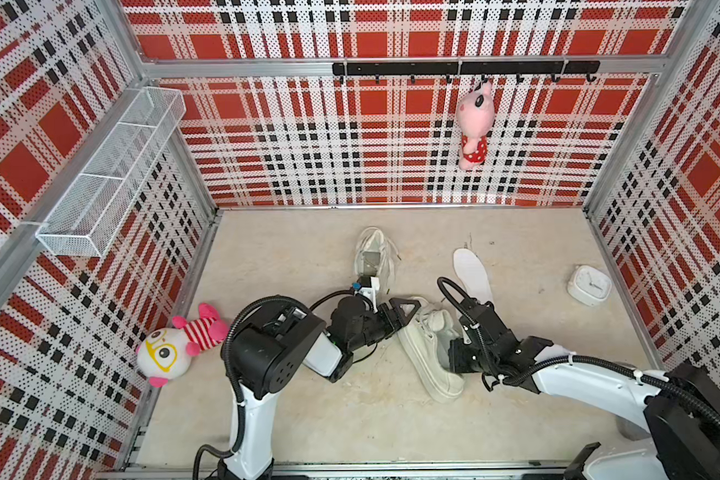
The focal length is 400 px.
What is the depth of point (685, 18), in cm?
84.7
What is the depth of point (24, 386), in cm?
63.1
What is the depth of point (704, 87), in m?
0.840
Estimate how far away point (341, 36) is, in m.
0.877
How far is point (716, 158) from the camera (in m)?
0.809
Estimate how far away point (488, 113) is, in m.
0.932
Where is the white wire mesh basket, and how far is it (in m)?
(105, 186), 0.753 m
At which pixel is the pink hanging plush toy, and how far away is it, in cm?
(476, 110), 91.7 cm
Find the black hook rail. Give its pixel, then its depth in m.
(412, 68), 0.896 m
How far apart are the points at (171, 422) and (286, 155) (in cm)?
71.8
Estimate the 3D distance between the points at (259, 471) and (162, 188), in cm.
74.8
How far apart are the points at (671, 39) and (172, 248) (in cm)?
130.3
